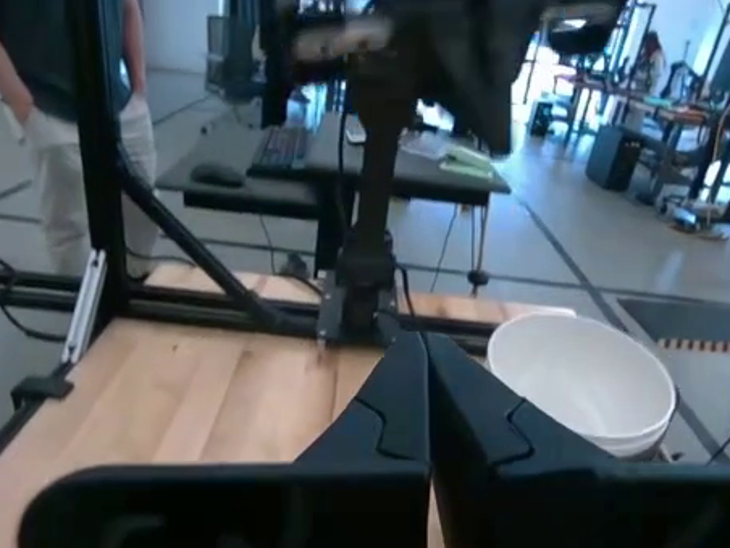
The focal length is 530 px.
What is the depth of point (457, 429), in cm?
7.5
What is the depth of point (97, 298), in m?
0.712
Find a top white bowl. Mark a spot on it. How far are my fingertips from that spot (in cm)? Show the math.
Where the fingertips would meet: at (431, 353), depth ≈ 10.9 cm
Top white bowl: at (582, 385), depth ≈ 45.7 cm
Ahead = object depth − fingertip depth = 45.7 − 10.9 = 34.8 cm
Right of the fingertips ≈ 16.6 cm
Down from the fingertips ≈ 8.8 cm
Total distance = √(ahead² + right² + down²) = √(34.8² + 16.6² + 8.8²) = 39.5 cm
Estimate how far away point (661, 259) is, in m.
3.541
